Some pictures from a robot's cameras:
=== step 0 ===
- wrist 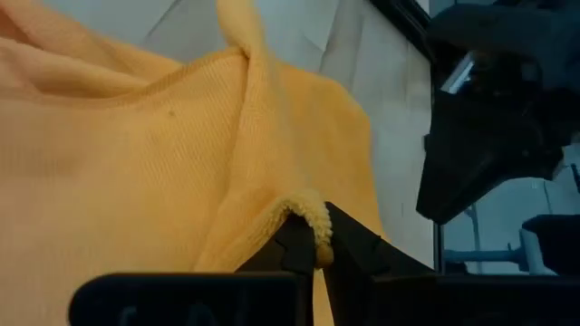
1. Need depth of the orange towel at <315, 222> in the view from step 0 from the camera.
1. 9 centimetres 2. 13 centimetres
1
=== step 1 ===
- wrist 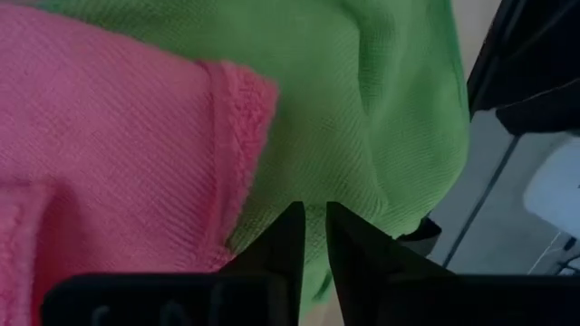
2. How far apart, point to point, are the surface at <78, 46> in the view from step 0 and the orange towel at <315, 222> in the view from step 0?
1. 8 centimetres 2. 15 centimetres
2
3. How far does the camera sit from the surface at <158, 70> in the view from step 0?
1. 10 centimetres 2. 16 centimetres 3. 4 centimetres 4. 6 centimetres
2
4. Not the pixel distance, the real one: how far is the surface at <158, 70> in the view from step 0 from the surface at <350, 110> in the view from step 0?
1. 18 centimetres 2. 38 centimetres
1
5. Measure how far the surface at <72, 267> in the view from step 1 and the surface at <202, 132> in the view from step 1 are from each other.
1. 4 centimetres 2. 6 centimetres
2
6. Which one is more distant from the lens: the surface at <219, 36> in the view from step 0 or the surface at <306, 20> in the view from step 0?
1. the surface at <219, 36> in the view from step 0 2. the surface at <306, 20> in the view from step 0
2
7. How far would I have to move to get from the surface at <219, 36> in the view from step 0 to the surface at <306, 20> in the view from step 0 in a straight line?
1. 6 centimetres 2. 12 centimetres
2
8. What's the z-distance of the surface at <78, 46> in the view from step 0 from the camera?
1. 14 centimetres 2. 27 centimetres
1
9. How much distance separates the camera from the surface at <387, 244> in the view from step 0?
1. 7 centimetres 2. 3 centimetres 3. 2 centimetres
1
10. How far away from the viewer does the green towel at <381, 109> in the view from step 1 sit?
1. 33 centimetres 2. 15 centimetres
2
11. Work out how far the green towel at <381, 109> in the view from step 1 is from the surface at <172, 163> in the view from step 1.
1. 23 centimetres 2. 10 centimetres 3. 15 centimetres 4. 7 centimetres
2
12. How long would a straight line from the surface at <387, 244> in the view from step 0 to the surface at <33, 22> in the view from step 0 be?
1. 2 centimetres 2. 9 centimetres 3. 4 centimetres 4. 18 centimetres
4
